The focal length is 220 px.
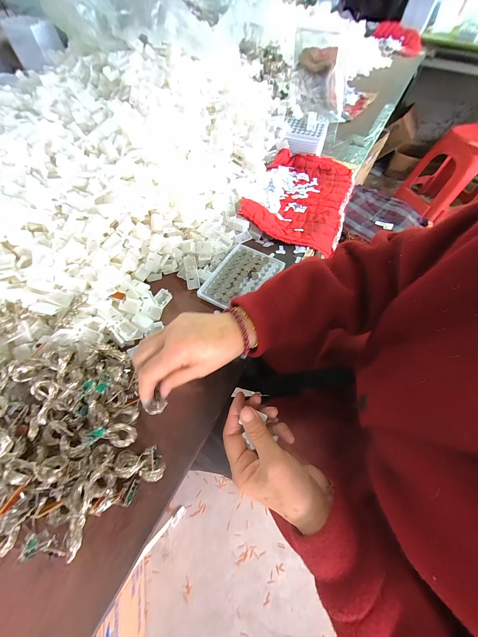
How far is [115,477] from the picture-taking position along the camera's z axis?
22.6cm

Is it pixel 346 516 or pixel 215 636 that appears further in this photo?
pixel 215 636

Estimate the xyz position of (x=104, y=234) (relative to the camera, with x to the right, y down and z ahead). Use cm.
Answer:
(-20.4, -12.8, 34.0)

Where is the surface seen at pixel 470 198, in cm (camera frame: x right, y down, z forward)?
(153.0, -79.5, 148.3)

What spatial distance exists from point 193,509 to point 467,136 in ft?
7.607

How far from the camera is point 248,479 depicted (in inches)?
8.46

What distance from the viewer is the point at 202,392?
28.1cm

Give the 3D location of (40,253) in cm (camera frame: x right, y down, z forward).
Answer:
(-26.1, -8.6, 29.5)

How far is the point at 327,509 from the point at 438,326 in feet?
0.638

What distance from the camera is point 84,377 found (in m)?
0.267

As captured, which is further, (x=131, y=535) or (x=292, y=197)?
(x=292, y=197)

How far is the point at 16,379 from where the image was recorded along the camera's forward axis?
0.245m

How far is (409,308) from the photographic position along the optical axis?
238 millimetres

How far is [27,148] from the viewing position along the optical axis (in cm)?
39.9

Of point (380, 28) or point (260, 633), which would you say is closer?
point (260, 633)

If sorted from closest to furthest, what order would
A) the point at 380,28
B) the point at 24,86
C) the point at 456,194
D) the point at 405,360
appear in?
the point at 405,360 → the point at 24,86 → the point at 380,28 → the point at 456,194

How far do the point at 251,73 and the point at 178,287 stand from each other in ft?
2.456

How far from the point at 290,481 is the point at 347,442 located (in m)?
0.153

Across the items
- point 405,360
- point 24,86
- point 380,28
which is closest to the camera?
point 405,360

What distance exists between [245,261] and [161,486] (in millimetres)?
323

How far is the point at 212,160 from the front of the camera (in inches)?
18.21

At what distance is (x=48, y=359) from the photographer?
24.7 cm

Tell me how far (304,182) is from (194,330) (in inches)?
19.13
